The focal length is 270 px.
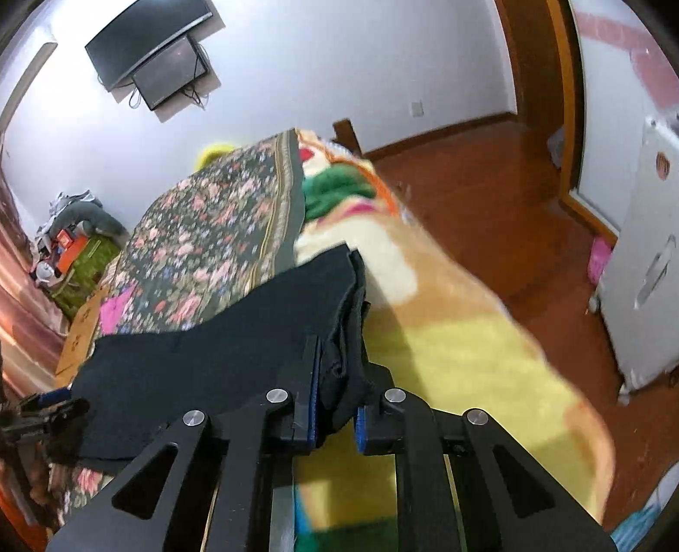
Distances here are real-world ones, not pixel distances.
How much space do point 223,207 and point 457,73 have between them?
1.75 meters

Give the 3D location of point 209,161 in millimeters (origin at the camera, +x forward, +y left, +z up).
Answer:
(1368, 770, 689)

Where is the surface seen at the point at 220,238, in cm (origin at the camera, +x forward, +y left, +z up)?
(50.9, 24.4, 7.8)

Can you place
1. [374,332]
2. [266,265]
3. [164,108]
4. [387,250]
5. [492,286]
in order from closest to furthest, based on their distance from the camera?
1. [374,332]
2. [387,250]
3. [266,265]
4. [492,286]
5. [164,108]

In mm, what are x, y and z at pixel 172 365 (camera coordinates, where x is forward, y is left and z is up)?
(215, 162, -86)

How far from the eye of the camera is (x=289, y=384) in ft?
0.28

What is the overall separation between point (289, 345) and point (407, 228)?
188 mm

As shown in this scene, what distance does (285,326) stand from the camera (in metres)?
0.19

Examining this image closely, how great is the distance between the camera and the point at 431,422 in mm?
65

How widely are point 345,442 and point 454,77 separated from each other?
201.2 cm

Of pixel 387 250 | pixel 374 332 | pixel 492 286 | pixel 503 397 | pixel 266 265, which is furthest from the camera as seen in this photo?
pixel 492 286

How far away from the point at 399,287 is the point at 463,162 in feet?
4.82

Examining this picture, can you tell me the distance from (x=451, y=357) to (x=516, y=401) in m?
0.06

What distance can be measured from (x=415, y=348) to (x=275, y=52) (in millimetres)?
1583

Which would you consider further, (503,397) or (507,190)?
(507,190)

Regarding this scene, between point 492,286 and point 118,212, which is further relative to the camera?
point 118,212

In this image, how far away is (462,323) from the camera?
0.19 meters

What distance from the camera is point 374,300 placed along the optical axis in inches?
8.43

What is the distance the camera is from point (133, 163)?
1.21 metres

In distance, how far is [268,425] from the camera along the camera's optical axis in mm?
66

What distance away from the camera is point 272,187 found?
0.52 m

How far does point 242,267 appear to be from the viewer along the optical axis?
347mm
